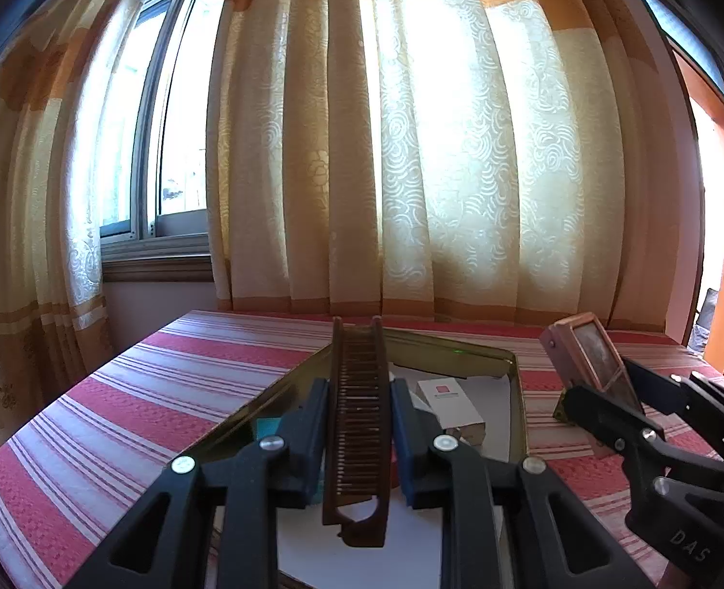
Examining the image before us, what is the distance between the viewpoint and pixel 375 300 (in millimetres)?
518

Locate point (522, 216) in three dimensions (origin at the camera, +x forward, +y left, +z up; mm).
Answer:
(467, -291, 145)

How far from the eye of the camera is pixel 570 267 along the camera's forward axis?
1.493ft

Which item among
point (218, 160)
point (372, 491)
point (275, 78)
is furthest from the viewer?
point (218, 160)

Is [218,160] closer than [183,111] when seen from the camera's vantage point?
Yes

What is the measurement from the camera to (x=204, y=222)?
2.193ft

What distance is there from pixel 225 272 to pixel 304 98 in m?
0.355

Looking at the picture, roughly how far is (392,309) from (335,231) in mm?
168

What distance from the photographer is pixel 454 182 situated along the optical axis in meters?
0.468

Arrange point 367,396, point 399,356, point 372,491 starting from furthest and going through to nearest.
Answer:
point 399,356
point 367,396
point 372,491

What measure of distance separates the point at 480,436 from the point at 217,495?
0.702ft

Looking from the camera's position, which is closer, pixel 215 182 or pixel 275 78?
pixel 275 78

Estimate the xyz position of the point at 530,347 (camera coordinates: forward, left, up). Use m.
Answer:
(0.419, -0.275, -0.082)

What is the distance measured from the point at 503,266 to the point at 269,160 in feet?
1.434

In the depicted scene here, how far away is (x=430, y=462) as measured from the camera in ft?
0.234

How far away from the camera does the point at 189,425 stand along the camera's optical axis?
0.738ft

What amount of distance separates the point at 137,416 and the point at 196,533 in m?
0.267

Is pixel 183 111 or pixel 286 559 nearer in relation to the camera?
pixel 286 559

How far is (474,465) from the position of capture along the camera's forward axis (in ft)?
0.212

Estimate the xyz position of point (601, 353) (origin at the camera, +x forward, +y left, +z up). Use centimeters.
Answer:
(11.1, -12.3, -2.8)

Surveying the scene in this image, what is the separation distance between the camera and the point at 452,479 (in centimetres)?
6.1

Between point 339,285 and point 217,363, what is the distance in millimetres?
245

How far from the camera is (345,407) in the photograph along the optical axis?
0.104 metres
